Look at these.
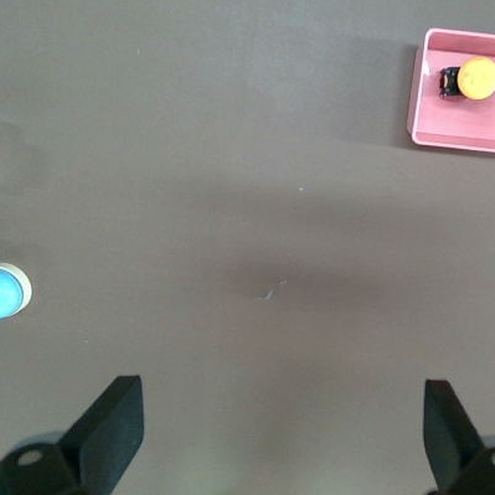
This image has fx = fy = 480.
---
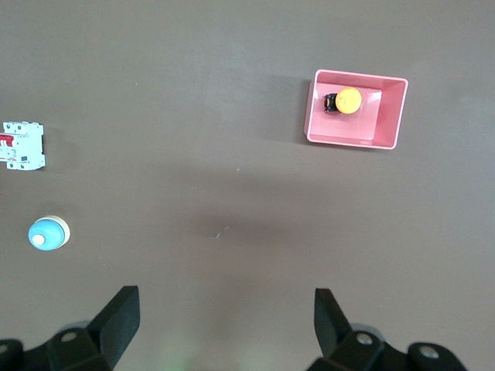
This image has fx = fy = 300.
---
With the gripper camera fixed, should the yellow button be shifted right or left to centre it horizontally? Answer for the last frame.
left
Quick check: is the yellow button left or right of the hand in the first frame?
right
